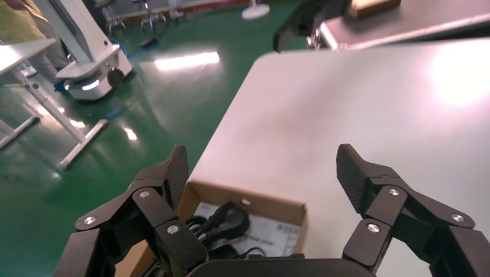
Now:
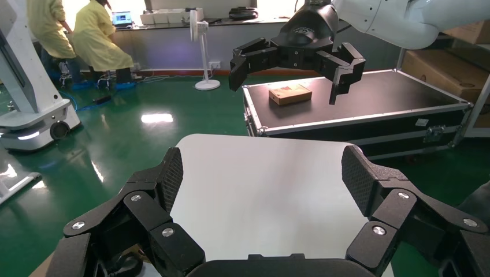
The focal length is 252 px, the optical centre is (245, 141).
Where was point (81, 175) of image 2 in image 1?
[143, 120]
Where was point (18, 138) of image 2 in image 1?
[82, 88]
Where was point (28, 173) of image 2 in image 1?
[97, 121]
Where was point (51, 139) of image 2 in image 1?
[110, 87]
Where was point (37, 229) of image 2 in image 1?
[115, 172]
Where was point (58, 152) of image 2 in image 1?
[118, 99]
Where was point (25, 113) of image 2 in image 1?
[83, 63]
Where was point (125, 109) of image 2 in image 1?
[172, 51]
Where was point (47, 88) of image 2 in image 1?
[96, 34]
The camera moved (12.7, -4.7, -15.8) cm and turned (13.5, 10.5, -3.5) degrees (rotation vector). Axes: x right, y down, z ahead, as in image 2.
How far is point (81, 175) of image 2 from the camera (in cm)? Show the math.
In image 1: (143, 120)
Lens distortion: small
Corrected for the turn = (143, 120) rotated by (-13.5, -10.5, 3.5) degrees = (83, 172)
Disparity in y = 172 - 175 = -3 px, too small to triangulate
Estimated depth ≈ 201.4 cm
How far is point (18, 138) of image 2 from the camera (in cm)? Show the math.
In image 1: (82, 88)
Lens distortion: small
Corrected for the turn = (82, 88) rotated by (-13.5, -10.5, 3.5) degrees = (15, 132)
Disparity in y = 132 - 138 = -6 px, too small to triangulate
Estimated depth ≈ 221.1 cm
